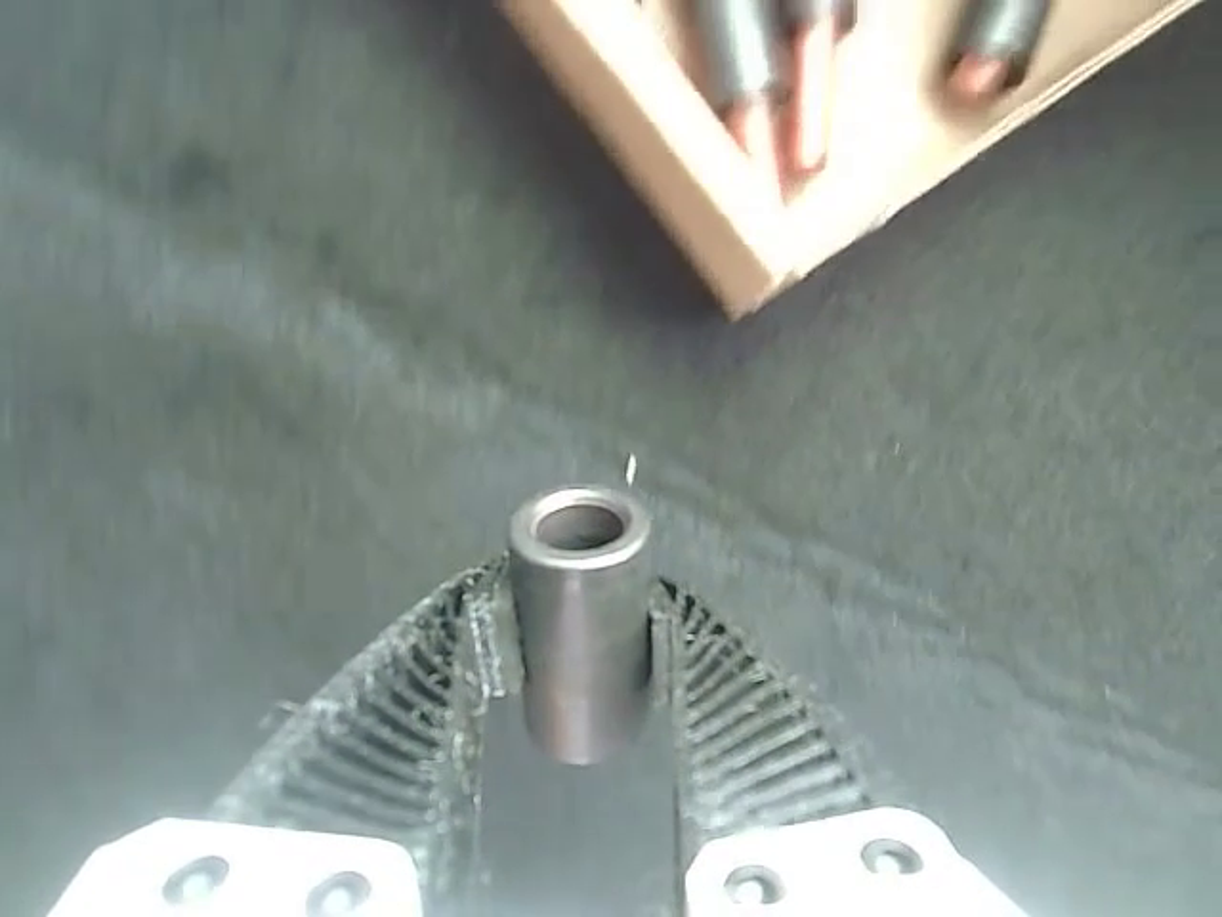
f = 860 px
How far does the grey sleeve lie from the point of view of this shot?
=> 11.5 centimetres.
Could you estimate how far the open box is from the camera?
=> 16.7 centimetres.
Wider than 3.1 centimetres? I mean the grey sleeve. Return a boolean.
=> False
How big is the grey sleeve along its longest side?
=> 4.3 centimetres.
